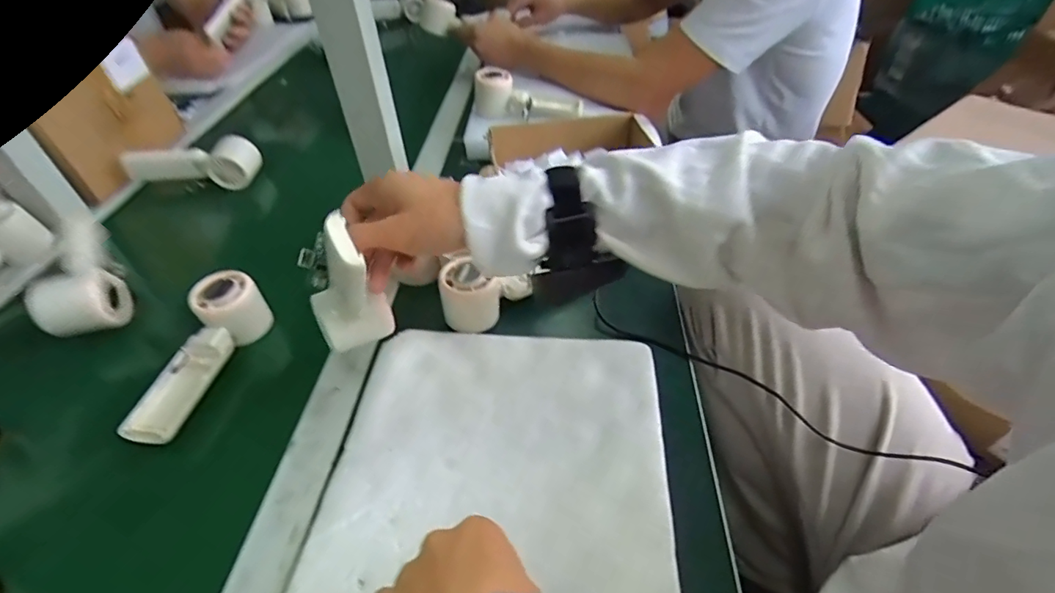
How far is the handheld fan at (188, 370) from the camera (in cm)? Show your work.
Endpoints: (255, 281), (118, 435)
Physical size ≈ 18.5 cm
Size in pixels = sqrt((255 - 118)^2 + (435 - 281)^2) = 206 px
Focal length ≈ 500 px
Depth = focal length * physical size / size in pixels = 500 * 18.5 / 206 = 44.9 cm
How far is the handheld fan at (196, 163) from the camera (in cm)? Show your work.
Endpoints: (119, 161), (262, 161)
Physical size ≈ 20.2 cm
Size in pixels = 262 - 119 = 143 px
Depth = focal length * physical size / size in pixels = 500 * 20.2 / 143 = 70.6 cm
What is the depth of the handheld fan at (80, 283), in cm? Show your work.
Endpoints: (78, 215), (78, 335)
Physical size ≈ 12.5 cm
Size in pixels = 335 - 215 = 120 px
Depth = focal length * physical size / size in pixels = 500 * 12.5 / 120 = 52.1 cm
